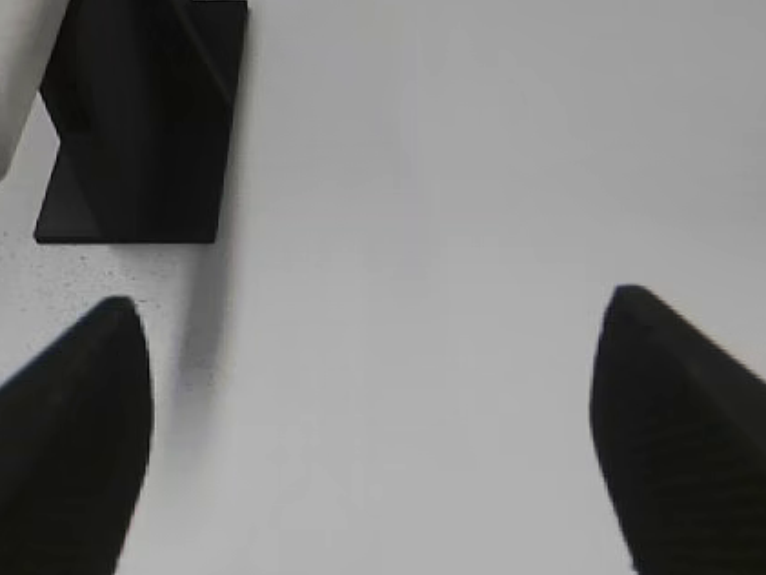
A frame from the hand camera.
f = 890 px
In this image, how far are the gripper's fingertips from the knife handle, in millimetres? Leave out the unit.
Answer: 177
